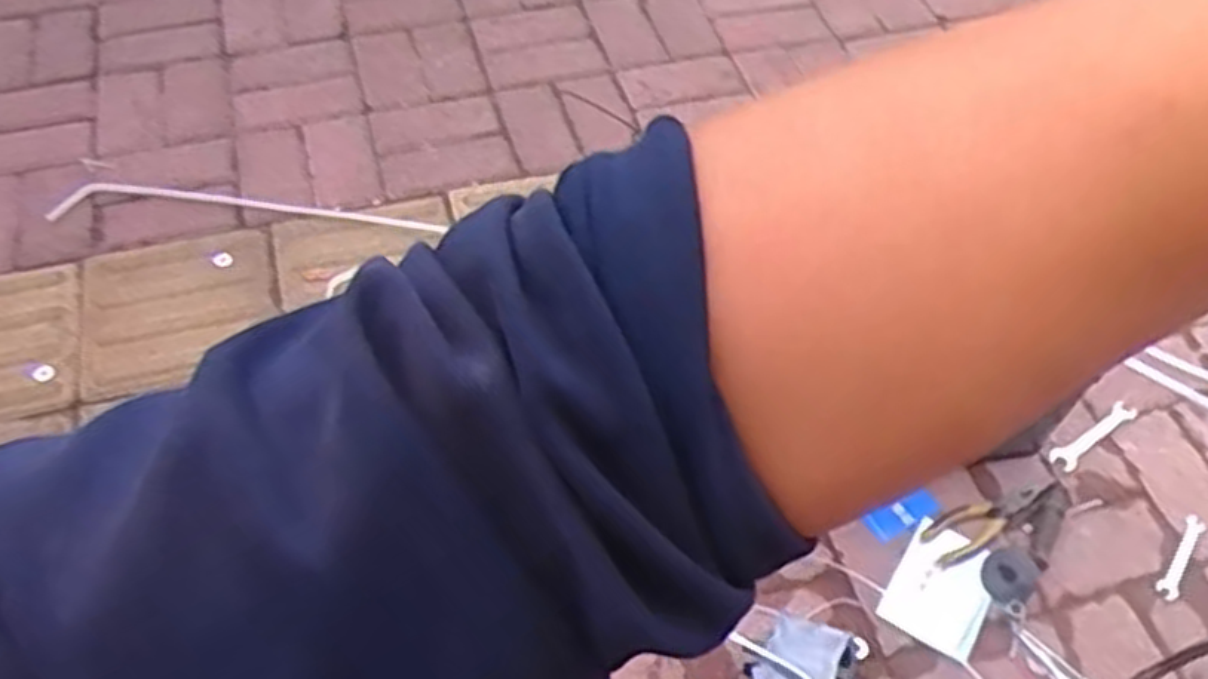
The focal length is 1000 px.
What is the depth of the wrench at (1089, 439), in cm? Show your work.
Opposite edges: (1054, 469), (1128, 407)
True size across the view ≈ 11.8 cm
Size in pixels = √((1128 − 1054)² + (469 − 407)²) = 97 px
Depth = focal length × true size / size in pixels = 1000 × 11.8 / 97 = 121.6 cm
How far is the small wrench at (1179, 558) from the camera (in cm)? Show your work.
Opposite edges: (1200, 519), (1163, 598)
True size across the view ≈ 9.8 cm
Size in pixels = √((1200 − 1163)² + (598 − 519)²) = 87 px
Depth = focal length × true size / size in pixels = 1000 × 9.8 / 87 = 112.6 cm
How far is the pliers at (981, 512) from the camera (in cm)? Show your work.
Opposite edges: (935, 560), (1038, 501)
True size across the view ≈ 13.7 cm
Size in pixels = √((1038 − 935)² + (560 − 501)²) = 119 px
Depth = focal length × true size / size in pixels = 1000 × 13.7 / 119 = 115.1 cm
